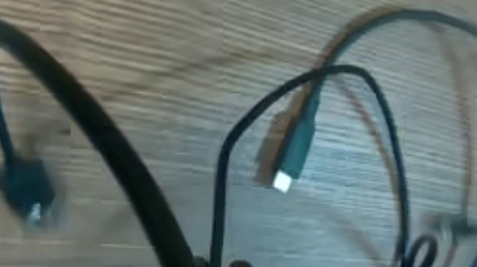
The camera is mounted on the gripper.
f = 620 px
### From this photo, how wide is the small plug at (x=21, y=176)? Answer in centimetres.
Approx. 1.5 cm.

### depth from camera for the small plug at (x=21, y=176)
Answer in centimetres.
Approx. 19.8 cm.

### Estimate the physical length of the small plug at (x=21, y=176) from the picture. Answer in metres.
Approx. 0.022 m.

